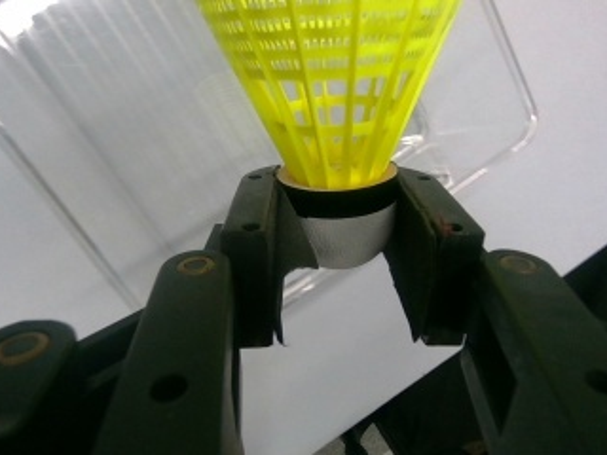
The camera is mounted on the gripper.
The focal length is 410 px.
distance camera to pixel <21, 38>: 17.7 cm
distance camera to pixel <6, 122>: 18.2 cm
distance camera to pixel <82, 325>: 20.2 cm
distance camera to pixel <393, 198>: 10.4 cm
